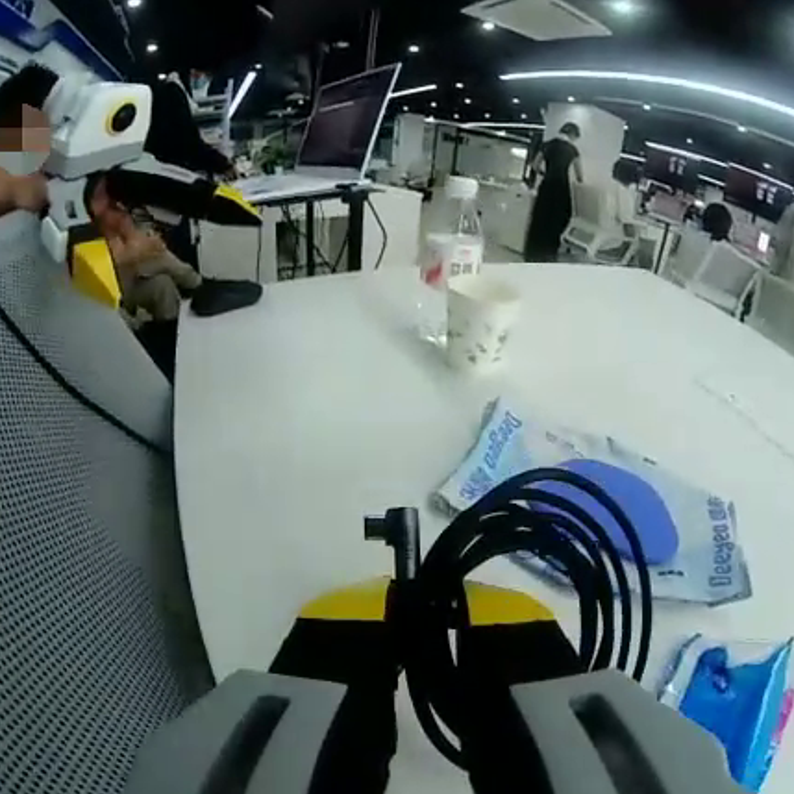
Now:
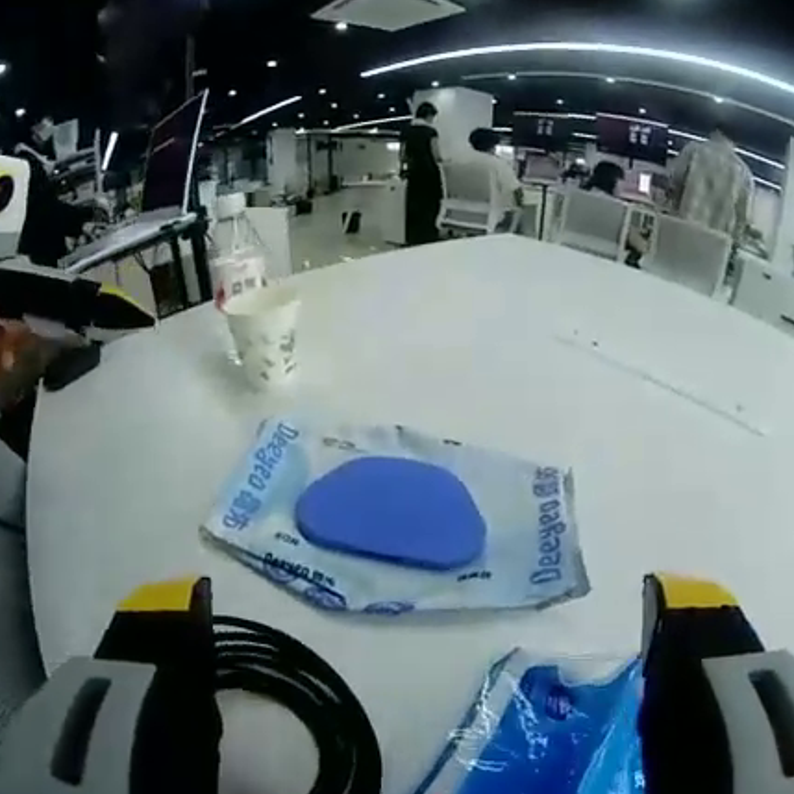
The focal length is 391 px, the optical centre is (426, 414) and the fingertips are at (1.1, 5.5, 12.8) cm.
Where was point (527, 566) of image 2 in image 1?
[706, 572]
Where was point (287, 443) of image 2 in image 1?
[513, 431]
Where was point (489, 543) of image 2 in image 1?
[680, 549]
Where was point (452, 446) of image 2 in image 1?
[649, 465]
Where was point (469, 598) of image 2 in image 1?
[667, 590]
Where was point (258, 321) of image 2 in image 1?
[485, 308]
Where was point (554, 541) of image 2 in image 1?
[725, 555]
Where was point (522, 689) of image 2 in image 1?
[700, 666]
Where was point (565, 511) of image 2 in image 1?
[732, 534]
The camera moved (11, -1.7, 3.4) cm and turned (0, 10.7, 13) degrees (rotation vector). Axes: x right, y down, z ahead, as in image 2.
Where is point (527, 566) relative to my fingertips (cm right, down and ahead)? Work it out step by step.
Same point in image 1: (706, 572)
Lens distortion: too large to triangulate
Depth ≈ 19.0 cm
Right of the camera ≈ 5.3 cm
Down from the camera ≈ 8.0 cm
From the fingertips = (right, down, depth) - fingertips = (5.3, 8.0, 19.0) - (1.1, 5.5, 12.8) = (4.2, 2.5, 6.2) cm
Would the fingertips close on that exact spot? no
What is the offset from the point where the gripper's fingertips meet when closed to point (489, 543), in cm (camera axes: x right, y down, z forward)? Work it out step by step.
Same point in image 1: (680, 549)
Lens distortion: too large to triangulate
Depth ≈ 20.7 cm
Right of the camera ≈ 3.5 cm
Down from the camera ≈ 7.2 cm
From the fingertips = (right, down, depth) - fingertips = (3.5, 7.2, 20.7) - (1.1, 5.5, 12.8) = (2.4, 1.7, 7.9) cm
Would the fingertips close on that exact spot? no
